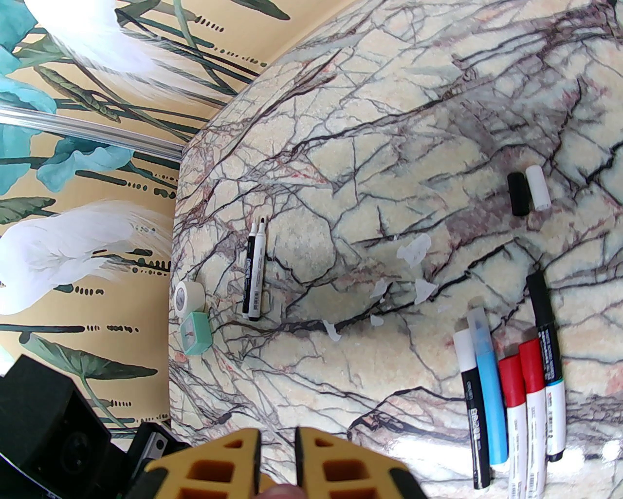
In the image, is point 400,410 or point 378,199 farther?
point 378,199

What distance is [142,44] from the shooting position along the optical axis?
458mm

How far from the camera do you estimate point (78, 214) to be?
2.202 feet

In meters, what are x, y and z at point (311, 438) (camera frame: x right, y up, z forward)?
(0.008, -0.049, 0.076)

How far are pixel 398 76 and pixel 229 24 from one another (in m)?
0.317

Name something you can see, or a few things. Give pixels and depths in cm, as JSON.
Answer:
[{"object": "black-and-white marker", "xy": [256, 271], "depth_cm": 43.0}, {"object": "black cap", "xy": [518, 193], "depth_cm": 18.6}, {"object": "desk", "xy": [340, 146], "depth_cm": 35.5}, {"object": "white-capped black pen", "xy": [471, 389], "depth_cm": 19.3}, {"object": "black-capped pen", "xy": [545, 312], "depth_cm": 16.0}, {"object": "white cap", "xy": [537, 187], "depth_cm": 17.3}]

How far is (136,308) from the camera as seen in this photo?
73.2cm

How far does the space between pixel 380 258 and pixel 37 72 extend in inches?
29.22

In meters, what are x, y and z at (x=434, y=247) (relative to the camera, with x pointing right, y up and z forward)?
(0.129, 0.005, 0.254)

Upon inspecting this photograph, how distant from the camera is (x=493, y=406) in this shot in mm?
175

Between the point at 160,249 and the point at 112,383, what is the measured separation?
0.364 m

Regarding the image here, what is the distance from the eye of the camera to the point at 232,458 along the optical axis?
0.220ft

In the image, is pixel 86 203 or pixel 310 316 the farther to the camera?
pixel 86 203

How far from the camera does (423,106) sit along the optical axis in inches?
10.70

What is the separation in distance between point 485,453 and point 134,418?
2.508 ft

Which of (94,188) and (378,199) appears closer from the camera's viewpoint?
(378,199)

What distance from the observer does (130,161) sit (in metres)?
0.773

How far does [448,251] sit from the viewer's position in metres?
0.243
